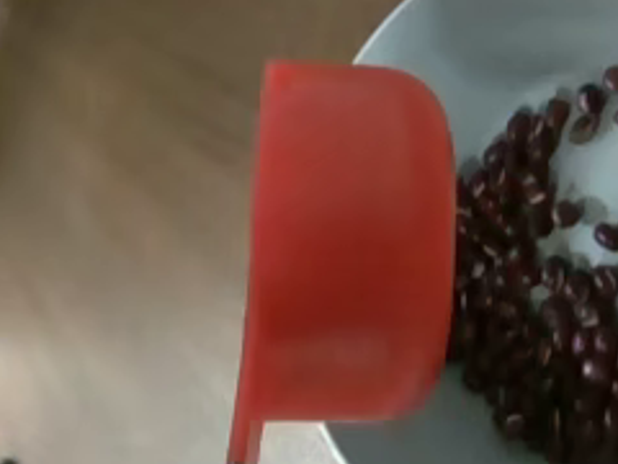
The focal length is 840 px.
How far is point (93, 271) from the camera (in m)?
0.575
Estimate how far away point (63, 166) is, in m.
0.657
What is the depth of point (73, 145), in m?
0.645
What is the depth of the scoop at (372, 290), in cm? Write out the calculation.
Real size ≈ 3.0 cm
Opposite edges: (251, 280), (448, 297)
Size in pixels = √((448 - 251)² + (297 - 280)²) = 198 px
Depth = focal length · real size / size in pixels = 840 · 3.0 / 198 = 12.7 cm
